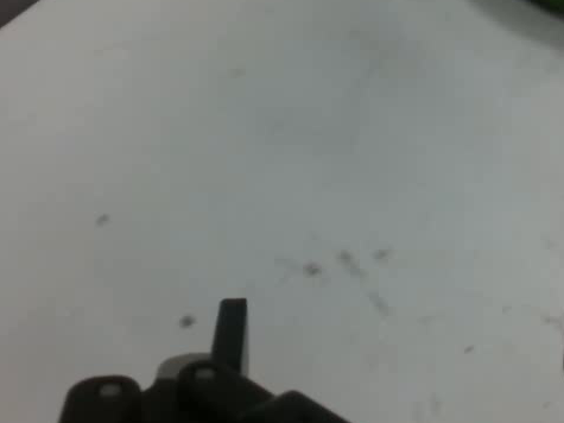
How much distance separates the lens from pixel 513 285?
17.84 inches

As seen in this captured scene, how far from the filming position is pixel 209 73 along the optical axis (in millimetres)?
475

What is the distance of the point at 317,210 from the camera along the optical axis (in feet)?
1.501

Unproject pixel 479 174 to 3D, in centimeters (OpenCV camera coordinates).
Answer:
(12.8, -2.4, 46.8)

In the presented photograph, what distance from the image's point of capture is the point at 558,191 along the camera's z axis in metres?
0.466

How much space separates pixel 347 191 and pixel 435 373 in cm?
12.4

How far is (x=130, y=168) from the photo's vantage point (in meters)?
0.460

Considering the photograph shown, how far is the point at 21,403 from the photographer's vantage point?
0.430 meters

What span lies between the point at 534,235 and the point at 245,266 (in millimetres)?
185

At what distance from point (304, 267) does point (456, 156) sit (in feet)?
0.409

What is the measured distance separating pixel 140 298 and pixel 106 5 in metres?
0.200

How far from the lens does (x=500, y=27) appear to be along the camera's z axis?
49.2 centimetres

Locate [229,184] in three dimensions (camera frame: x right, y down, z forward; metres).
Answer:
(-0.034, -0.017, 0.460)

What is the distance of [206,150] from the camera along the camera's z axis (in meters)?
0.464

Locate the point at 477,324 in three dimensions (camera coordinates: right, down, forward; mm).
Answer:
(121, 70, 447)

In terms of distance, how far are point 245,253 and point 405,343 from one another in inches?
4.45

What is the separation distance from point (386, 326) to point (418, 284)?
0.109ft

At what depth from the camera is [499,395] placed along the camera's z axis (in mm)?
440
